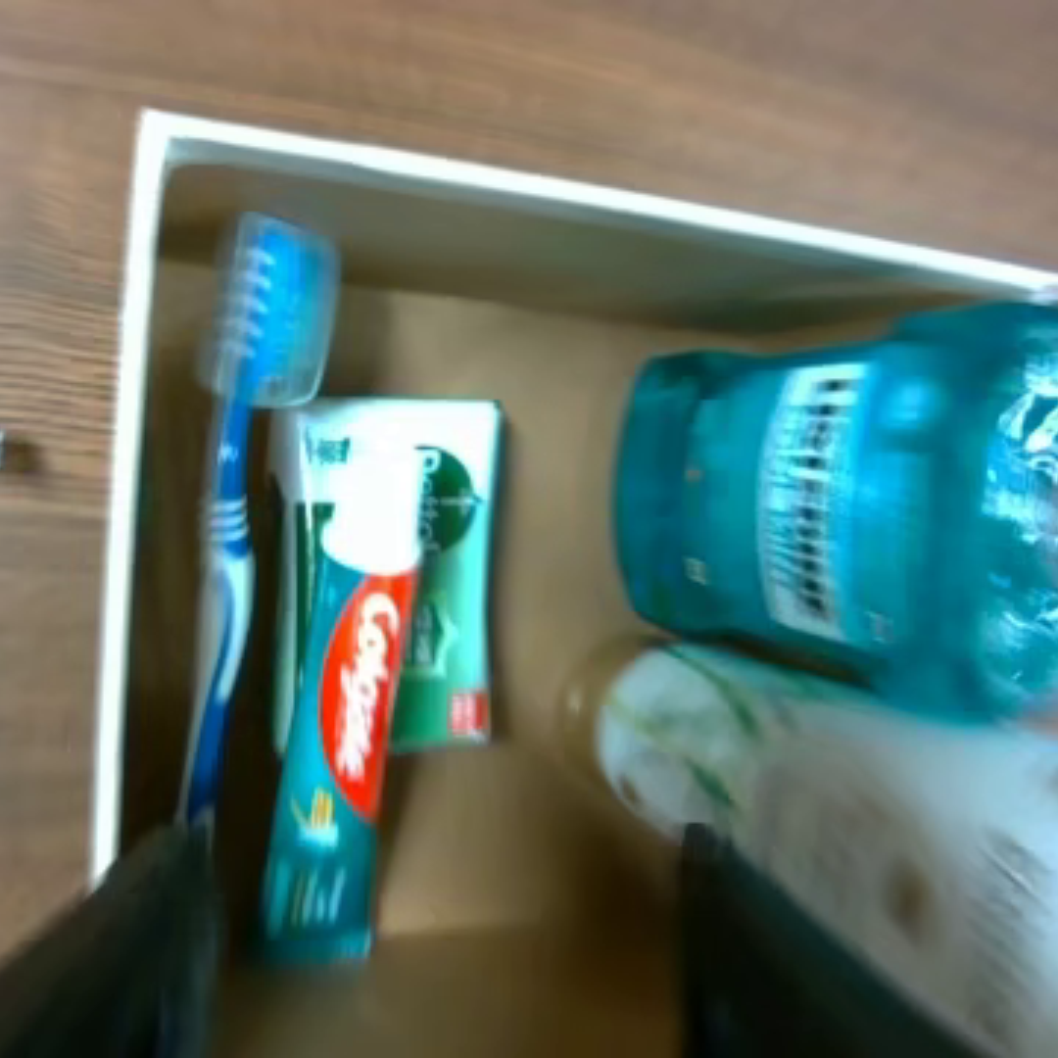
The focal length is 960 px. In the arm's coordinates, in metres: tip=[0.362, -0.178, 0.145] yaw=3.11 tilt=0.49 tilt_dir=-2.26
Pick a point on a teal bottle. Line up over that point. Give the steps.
Teal bottle: pixel (841, 474)
Going straight down, the gripper lands at: (257, 622)
Gap right in the picture ≈ 0.103 m
Gap up in the picture ≈ 0.039 m
Picture right, in the arm's axes = (cos(yaw), sin(yaw)) = (cos(3.11), sin(3.11)) = (-1.000, 0.032)
Picture up, in the arm's axes = (-sin(yaw), cos(yaw)) = (-0.032, -1.000)
Move = gap right × picture right + gap up × picture up = 0.103 × (-1.000, 0.032) + 0.039 × (-0.032, -1.000) = (-0.104, -0.036) m
Target = tip + move = (0.362, -0.178) + (-0.104, -0.036) = (0.258, -0.214) m
Length of the move = √((-0.104)² + (-0.036)²) = 0.110 m
Lined up before moving (within 0.02 m)? 0.110 ≥ 0.02, so no
